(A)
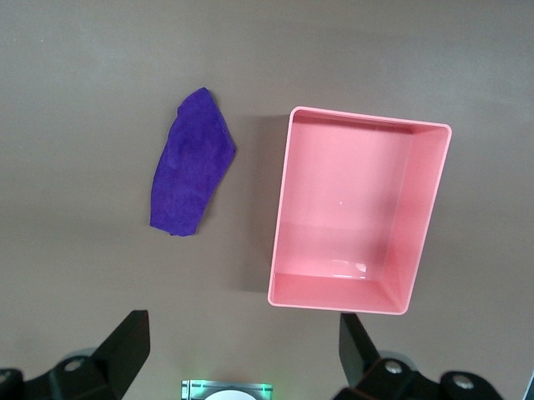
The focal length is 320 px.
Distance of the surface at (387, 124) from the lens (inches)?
22.0

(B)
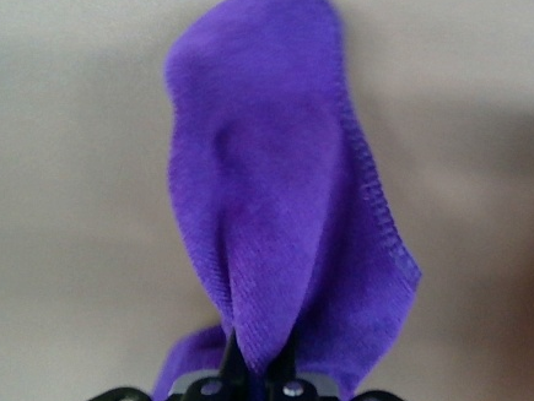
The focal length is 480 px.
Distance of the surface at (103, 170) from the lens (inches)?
8.2

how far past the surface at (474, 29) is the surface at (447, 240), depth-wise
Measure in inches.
1.2

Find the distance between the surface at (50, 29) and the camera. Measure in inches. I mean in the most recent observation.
7.4

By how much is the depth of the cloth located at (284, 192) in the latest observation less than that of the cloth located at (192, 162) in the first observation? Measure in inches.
15.6

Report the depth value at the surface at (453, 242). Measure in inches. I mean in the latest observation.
8.0

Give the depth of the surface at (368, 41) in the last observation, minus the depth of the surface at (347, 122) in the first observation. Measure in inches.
-14.9

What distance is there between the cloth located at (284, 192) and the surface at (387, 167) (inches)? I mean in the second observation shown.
2.1

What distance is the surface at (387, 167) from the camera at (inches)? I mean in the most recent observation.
7.7

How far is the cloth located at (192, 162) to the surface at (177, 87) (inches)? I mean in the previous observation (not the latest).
5.0

